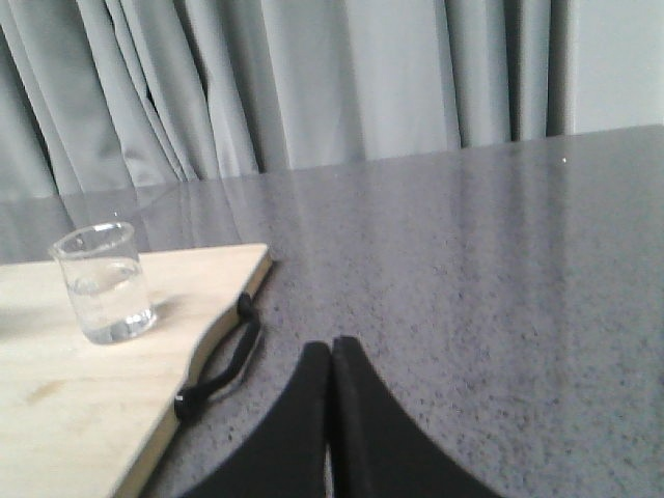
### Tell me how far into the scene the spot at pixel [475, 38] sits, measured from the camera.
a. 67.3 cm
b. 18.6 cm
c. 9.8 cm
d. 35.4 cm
a

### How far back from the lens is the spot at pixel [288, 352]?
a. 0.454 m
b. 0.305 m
b

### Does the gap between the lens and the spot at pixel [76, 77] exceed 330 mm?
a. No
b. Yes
b

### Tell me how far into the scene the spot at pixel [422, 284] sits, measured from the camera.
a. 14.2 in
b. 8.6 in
a

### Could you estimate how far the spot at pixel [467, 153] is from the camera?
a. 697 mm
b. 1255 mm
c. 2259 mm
a

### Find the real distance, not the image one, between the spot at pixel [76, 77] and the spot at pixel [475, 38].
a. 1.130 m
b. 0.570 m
b

